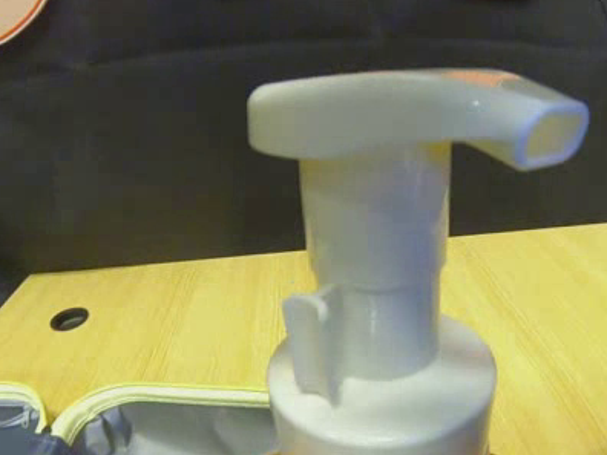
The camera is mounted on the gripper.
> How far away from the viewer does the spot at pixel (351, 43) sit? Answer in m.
0.501 m
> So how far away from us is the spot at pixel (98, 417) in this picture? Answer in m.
0.329 m
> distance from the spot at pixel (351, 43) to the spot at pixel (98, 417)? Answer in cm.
47.3 cm
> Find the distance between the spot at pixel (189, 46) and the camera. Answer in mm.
502 mm
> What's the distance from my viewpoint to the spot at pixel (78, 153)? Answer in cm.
56.4 cm
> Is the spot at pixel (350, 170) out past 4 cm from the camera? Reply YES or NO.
YES
